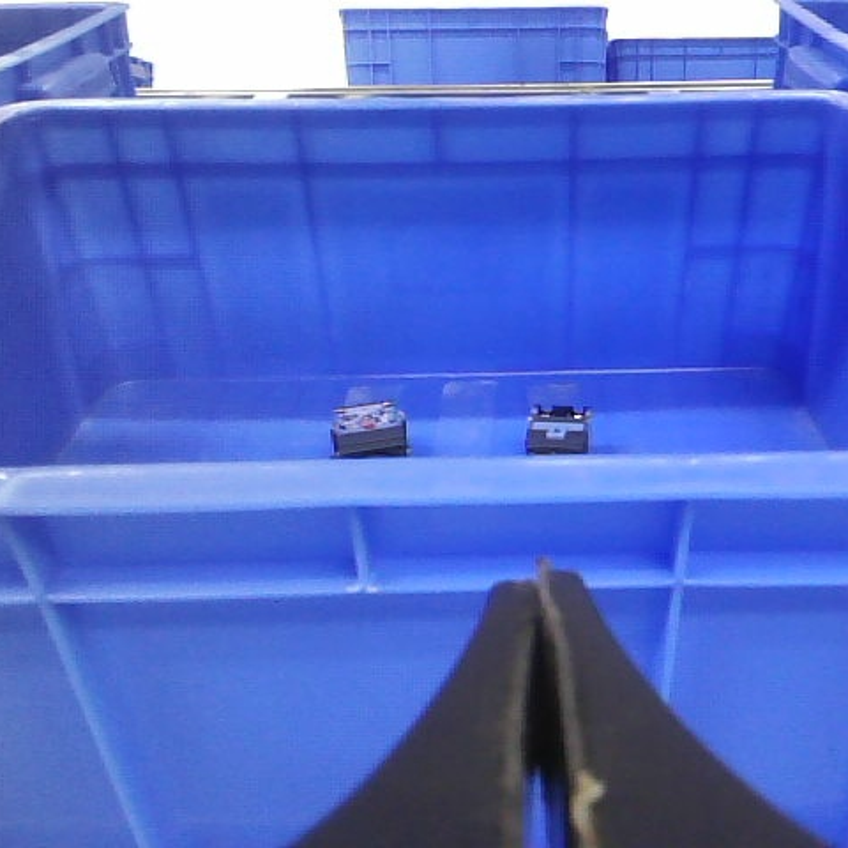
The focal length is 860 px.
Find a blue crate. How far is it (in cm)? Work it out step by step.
Location: (394, 45)
Endpoints: (345, 47), (605, 44)
Apparent size = sqrt((605 - 345)^2 + (47 - 44)^2) = 260 px
Physical size ≈ 32.7 cm
Depth = focal length * physical size / apparent size = 860 * 32.7 / 260 = 108.2 cm
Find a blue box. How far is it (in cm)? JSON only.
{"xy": [638, 60], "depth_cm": 125.8}
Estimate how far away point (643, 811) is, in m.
0.065
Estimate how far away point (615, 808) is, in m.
0.066
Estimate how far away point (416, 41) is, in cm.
109.4
